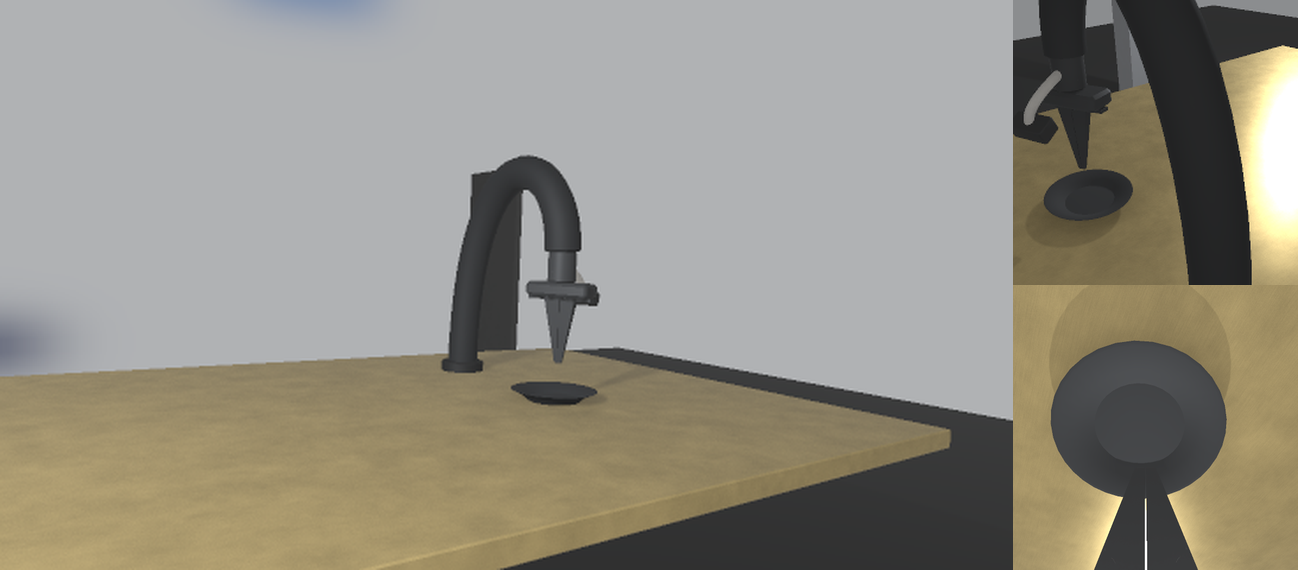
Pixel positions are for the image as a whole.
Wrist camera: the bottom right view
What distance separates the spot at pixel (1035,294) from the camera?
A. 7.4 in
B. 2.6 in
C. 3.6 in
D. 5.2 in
D

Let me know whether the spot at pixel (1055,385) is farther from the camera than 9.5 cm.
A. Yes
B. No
A

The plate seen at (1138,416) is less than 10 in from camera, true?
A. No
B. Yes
B

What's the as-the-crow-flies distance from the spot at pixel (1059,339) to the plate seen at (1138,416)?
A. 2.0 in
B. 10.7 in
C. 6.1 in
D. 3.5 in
D

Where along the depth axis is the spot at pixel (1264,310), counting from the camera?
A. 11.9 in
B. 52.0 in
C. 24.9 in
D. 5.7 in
D

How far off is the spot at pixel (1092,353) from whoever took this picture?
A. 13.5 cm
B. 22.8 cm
A

